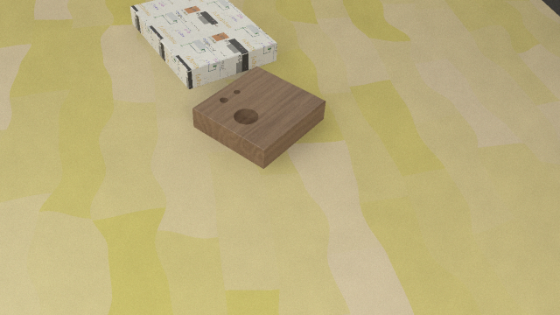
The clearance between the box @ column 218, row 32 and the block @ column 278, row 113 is 0.023 metres.
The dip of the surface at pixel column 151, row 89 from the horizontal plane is 0 deg.
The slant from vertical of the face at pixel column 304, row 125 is 1 deg.
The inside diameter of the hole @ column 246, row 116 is 0.021 metres.
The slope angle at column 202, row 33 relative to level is 0 deg.
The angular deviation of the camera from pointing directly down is 46 deg.
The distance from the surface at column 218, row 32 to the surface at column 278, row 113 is 0.137 metres.
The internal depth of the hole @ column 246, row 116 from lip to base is 0.010 metres.
